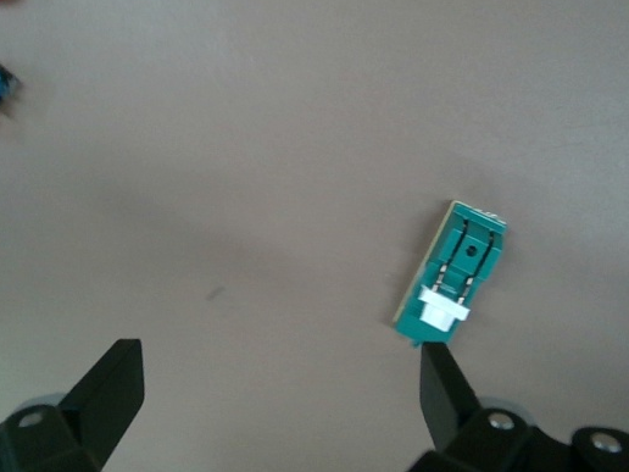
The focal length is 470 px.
Prompt: How far is the fingertip position from the switch? Roughly is fine.
Response: 241 millimeters.

